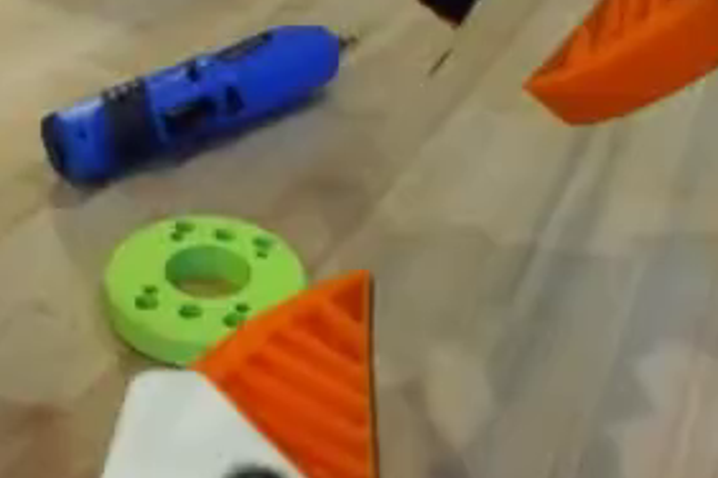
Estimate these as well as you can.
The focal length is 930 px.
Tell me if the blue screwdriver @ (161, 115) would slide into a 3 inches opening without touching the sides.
yes
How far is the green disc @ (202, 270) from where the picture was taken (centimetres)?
approximately 43.2 centimetres
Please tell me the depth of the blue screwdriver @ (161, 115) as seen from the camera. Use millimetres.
approximately 489 millimetres
